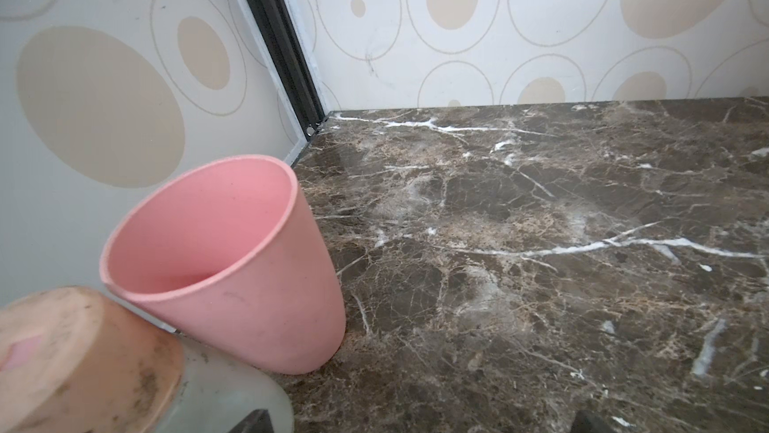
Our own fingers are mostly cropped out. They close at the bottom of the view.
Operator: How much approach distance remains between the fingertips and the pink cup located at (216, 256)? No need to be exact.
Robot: Close to 0.08 meters.
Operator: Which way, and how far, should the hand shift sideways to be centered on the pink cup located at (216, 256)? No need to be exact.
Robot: Best guess: 0.11 meters to the left.
